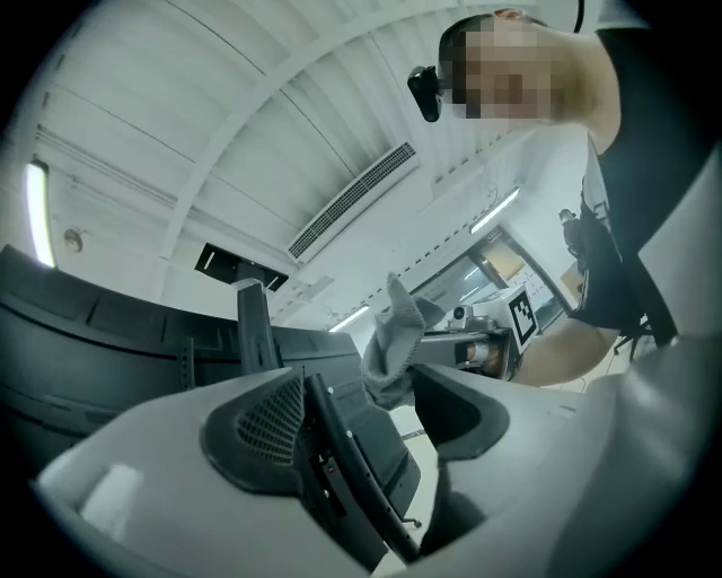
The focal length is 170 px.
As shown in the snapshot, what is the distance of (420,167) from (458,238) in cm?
243.2

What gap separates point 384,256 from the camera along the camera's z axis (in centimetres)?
269.5

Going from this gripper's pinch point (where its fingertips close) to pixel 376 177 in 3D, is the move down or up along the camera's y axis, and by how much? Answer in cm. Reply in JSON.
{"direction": "up", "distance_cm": 90.5}

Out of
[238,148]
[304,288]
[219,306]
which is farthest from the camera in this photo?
[304,288]

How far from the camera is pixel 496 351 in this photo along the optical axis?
14.4 centimetres

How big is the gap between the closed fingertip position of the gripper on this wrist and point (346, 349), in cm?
66.0

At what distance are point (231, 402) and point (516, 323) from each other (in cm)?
23.5

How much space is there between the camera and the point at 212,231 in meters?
1.18

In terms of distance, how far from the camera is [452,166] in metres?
1.71

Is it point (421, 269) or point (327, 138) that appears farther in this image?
point (421, 269)

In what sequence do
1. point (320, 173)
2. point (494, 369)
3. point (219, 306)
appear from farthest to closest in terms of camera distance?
point (219, 306), point (320, 173), point (494, 369)

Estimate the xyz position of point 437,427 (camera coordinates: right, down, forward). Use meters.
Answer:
(0.036, 0.066, 0.062)

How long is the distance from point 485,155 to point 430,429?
279.7 centimetres

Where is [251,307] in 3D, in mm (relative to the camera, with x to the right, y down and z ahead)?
(-235, 48, 333)

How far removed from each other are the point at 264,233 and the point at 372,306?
2.93 meters

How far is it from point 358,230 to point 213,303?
1903 millimetres

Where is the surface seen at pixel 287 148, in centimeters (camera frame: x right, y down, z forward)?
(-52.8, -100.2, 99.4)

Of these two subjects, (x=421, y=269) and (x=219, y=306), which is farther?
(x=421, y=269)

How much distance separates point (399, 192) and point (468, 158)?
4.422ft

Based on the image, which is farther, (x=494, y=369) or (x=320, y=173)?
(x=320, y=173)

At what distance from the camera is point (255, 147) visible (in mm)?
883

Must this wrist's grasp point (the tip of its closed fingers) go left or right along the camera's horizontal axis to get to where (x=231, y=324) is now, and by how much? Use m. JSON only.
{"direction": "left", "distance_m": 0.346}

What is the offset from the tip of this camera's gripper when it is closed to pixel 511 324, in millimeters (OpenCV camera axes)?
(151, -12, 32)

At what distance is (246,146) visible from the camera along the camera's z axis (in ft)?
2.78

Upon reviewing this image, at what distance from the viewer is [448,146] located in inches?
56.81

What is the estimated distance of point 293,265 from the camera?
1978mm

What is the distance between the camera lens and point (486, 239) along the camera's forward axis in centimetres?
314.4
